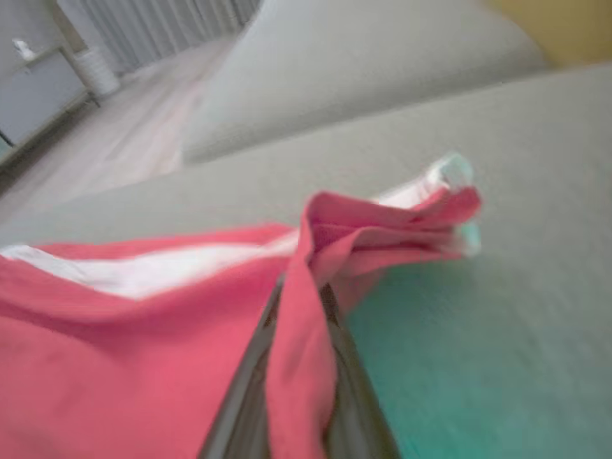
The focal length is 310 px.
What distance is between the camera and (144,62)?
3420mm

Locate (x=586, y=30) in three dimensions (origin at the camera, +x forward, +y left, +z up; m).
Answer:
(0.384, -0.337, 0.239)

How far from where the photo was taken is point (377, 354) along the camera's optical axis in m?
0.127

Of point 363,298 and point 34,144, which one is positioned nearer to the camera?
point 363,298

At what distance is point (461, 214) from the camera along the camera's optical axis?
0.132 meters

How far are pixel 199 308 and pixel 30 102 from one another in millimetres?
2731

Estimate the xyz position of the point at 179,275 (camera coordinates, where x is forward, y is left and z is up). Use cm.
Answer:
(17.1, 7.0, -2.5)

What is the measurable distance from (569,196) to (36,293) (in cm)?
29.5

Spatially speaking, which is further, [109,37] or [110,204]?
[109,37]

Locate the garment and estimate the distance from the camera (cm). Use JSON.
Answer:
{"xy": [81, 332], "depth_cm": 15.4}

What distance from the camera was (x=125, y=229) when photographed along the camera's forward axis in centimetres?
26.3

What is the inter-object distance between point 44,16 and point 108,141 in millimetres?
1699

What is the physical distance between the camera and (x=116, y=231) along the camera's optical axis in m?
0.266

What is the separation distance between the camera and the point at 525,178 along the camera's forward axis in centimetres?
17.7

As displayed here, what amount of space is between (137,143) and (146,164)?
0.336m

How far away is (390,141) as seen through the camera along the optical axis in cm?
24.8

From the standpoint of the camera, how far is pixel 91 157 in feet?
5.719

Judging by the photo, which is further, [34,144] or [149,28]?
[149,28]
